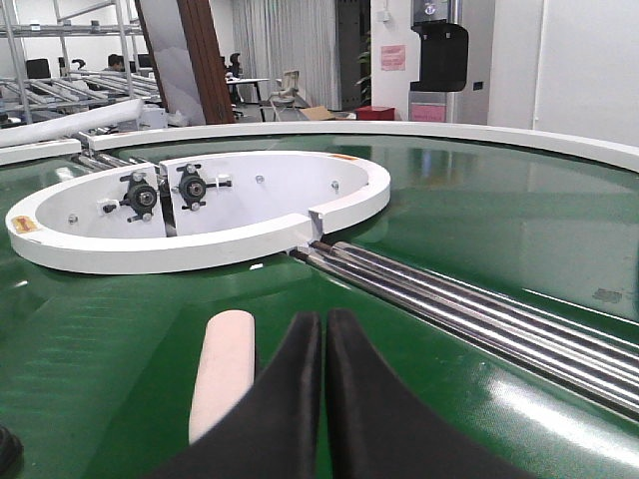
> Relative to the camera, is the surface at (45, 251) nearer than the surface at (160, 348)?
No.
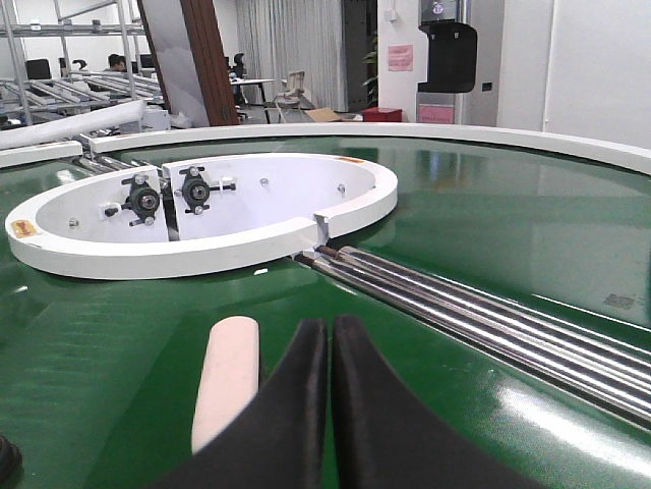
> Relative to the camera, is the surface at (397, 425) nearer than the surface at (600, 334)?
Yes.
